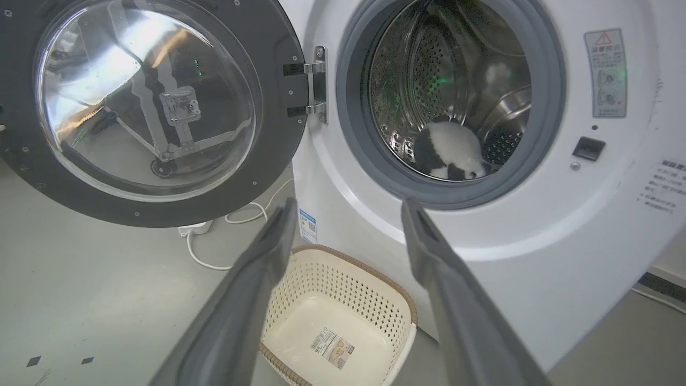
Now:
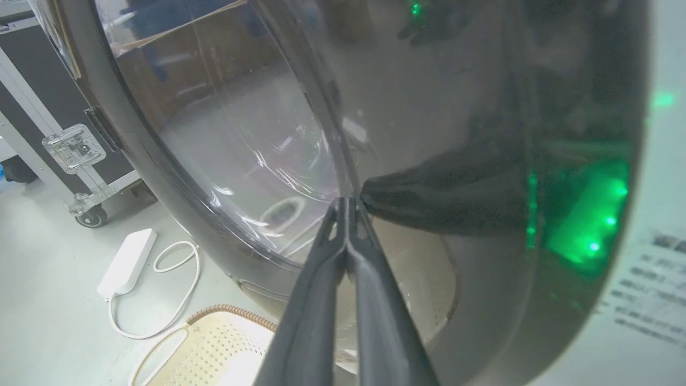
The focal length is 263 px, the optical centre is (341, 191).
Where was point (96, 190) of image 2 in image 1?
[184, 144]
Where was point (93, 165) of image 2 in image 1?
[189, 123]
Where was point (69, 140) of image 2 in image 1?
[180, 98]
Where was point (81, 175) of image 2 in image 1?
[177, 129]
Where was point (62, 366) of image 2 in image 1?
[143, 280]
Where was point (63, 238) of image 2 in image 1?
hidden
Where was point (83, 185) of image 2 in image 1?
[176, 137]
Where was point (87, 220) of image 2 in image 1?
[160, 169]
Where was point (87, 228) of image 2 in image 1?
[157, 176]
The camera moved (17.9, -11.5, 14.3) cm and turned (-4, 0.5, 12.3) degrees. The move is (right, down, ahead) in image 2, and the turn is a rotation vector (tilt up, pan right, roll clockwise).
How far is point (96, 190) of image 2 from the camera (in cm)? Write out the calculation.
In image 1: (184, 144)
Lens distortion: too large to triangulate
Depth by eye ≈ 87.1 cm
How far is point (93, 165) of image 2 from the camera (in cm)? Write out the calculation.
In image 1: (189, 123)
Lens distortion: too large to triangulate
Depth by eye ≈ 84.6 cm
